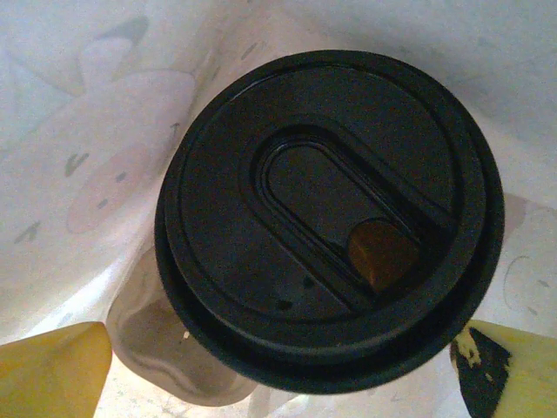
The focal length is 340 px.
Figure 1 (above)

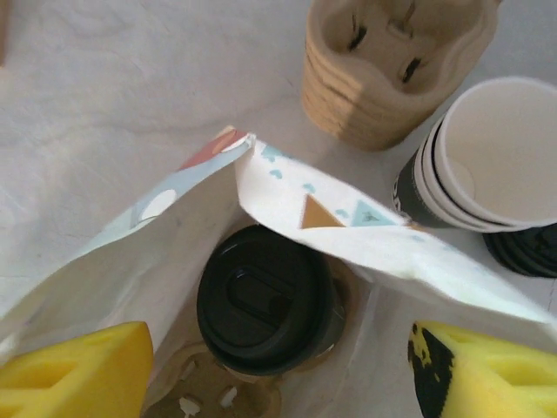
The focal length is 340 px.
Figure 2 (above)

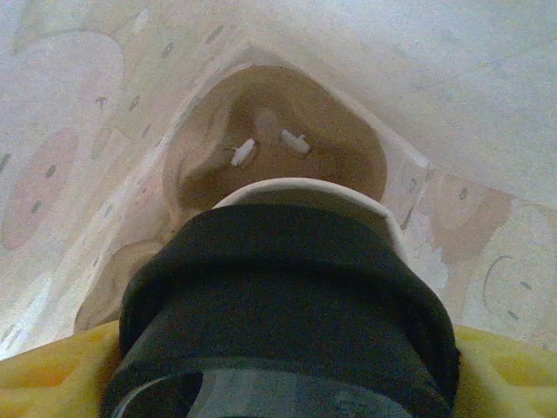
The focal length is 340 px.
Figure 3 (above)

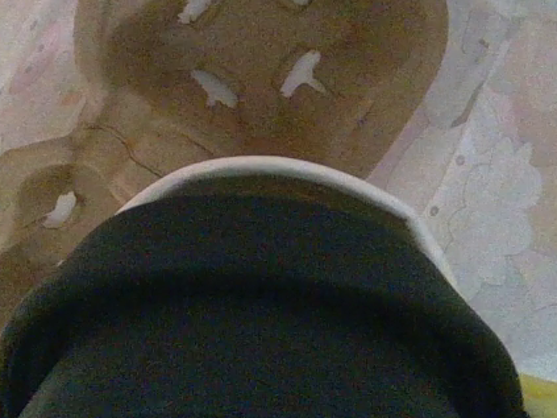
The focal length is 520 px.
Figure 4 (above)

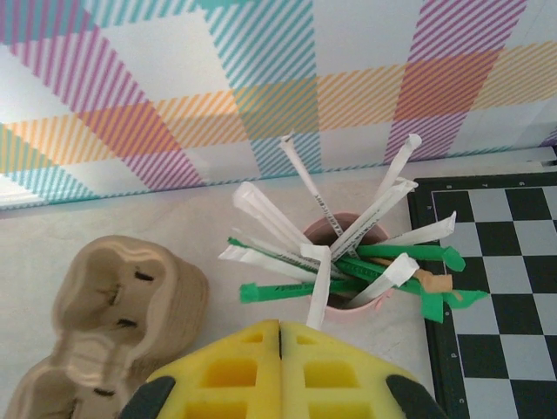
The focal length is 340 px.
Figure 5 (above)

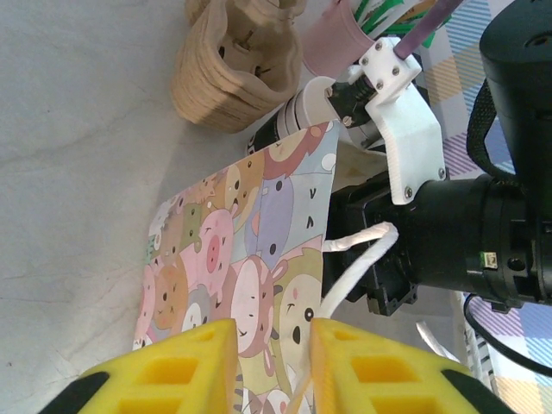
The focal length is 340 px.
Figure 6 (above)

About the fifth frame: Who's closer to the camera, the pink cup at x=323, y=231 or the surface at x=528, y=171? It's the pink cup at x=323, y=231.
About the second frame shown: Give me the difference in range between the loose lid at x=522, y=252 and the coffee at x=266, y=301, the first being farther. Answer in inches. Depth difference is 4.0 in.
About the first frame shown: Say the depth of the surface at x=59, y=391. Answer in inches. Looks like 2.9 in.
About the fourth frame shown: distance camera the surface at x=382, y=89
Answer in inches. Looks like 8.4 in.
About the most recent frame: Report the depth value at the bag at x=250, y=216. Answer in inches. The camera is 7.2 in from the bag at x=250, y=216.
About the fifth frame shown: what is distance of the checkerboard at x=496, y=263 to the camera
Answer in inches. 14.3 in from the camera.
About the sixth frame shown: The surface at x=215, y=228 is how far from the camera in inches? The surface at x=215, y=228 sits about 8.7 in away.
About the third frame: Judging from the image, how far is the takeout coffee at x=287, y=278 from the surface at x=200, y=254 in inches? ~0.7 in
